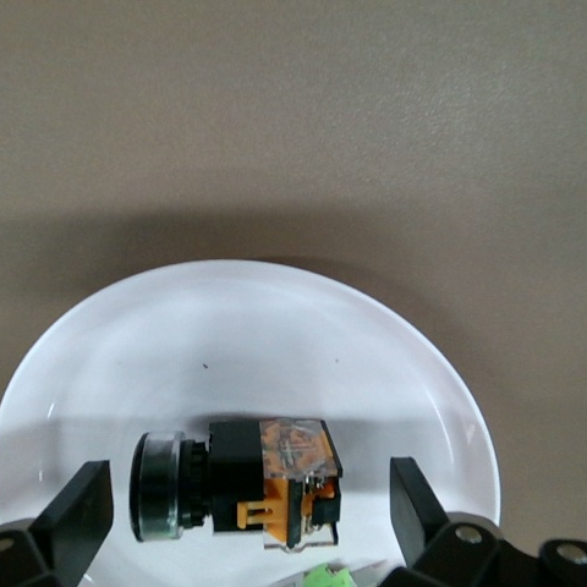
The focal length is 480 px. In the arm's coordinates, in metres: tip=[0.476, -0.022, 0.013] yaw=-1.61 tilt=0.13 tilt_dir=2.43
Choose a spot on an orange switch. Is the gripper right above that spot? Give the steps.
Orange switch: pixel (236, 484)
Where the gripper would land: (250, 467)
Gap right in the image ≈ -0.002 m
Gap up in the image ≈ 0.003 m
Image right, in the arm's axes = (cos(yaw), sin(yaw)) = (cos(-1.61), sin(-1.61)) = (-0.039, -0.999)
Image up, in the arm's axes = (-sin(yaw), cos(yaw)) = (0.999, -0.039)
Move = gap right × image right + gap up × image up = -0.002 × (-0.039, -0.999) + 0.003 × (0.999, -0.039) = (0.003, 0.002) m
New position = tip + move = (0.476, -0.022) + (0.003, 0.002) = (0.479, -0.020) m
Distance to move = √(0.003² + 0.002²) = 0.004 m
Lined up (within 0.02 m)? 0.004 < 0.02, so yes
